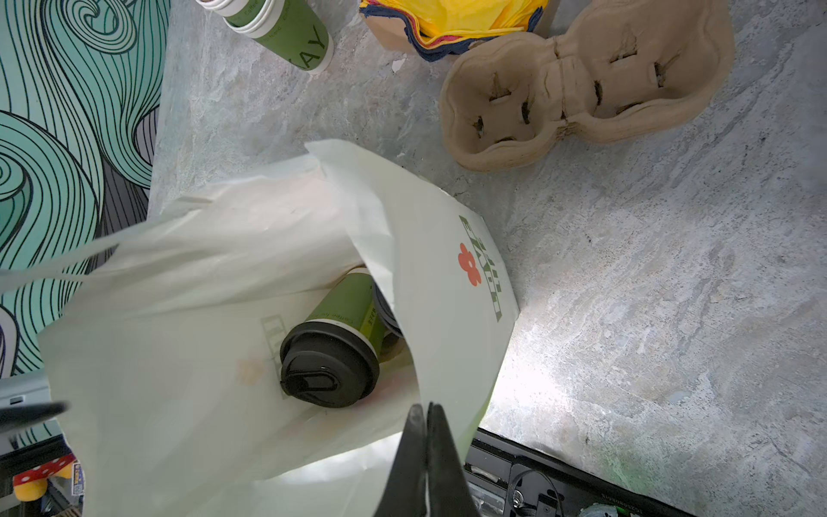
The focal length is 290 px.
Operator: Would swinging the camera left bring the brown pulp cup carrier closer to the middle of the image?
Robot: no
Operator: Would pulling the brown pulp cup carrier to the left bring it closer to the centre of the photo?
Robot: yes
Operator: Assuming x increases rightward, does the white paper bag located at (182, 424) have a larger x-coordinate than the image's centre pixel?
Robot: no
